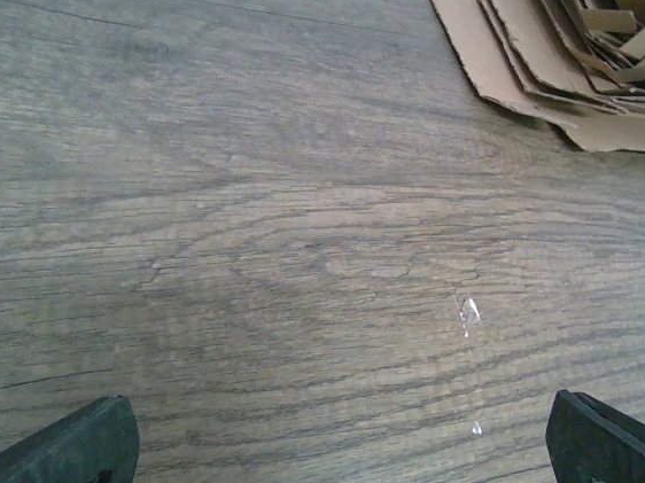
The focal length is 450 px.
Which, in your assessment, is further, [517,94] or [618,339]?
[517,94]

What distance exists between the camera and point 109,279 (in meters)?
0.19

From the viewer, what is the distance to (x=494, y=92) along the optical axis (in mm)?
335

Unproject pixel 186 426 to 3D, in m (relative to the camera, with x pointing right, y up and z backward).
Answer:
(-0.052, -0.071, -0.170)

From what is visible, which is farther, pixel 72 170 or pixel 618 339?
pixel 618 339

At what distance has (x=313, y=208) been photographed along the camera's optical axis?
0.782 ft

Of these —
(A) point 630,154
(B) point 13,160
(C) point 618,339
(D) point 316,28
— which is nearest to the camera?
(B) point 13,160

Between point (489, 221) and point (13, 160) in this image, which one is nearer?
point (13, 160)

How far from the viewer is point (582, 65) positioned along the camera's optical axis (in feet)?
1.25

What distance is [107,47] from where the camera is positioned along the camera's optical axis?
0.805ft

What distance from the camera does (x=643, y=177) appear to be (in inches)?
14.21

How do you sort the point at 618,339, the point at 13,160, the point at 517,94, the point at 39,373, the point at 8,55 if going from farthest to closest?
1. the point at 517,94
2. the point at 618,339
3. the point at 8,55
4. the point at 13,160
5. the point at 39,373

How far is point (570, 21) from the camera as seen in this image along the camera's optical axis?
1.258 feet

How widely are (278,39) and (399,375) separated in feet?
0.72

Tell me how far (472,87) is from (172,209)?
9.67 inches

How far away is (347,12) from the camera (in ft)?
1.09

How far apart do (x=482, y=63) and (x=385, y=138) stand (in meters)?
0.13

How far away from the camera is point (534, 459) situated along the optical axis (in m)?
0.21

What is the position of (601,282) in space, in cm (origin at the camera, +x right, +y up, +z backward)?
(18.3, -2.7, -28.4)

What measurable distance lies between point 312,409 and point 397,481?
47mm

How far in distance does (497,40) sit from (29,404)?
1.304 feet

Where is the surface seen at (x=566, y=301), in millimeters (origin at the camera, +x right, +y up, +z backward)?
(148, -36, -266)

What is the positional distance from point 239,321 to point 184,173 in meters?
0.08
